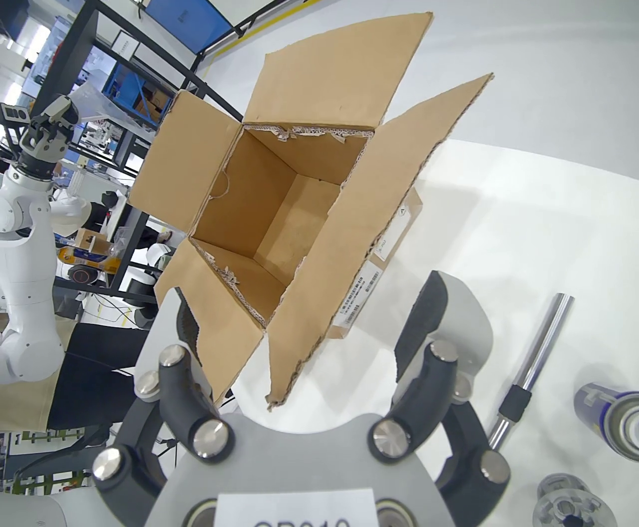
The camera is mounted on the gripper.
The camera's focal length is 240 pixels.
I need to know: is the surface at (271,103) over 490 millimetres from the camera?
Nope.
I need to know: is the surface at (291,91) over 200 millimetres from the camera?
Yep.
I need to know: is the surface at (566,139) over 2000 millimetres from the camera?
Nope.
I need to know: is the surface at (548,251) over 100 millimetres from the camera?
Yep.
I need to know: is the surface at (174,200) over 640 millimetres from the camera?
Nope.
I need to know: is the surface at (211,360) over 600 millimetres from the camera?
Nope.
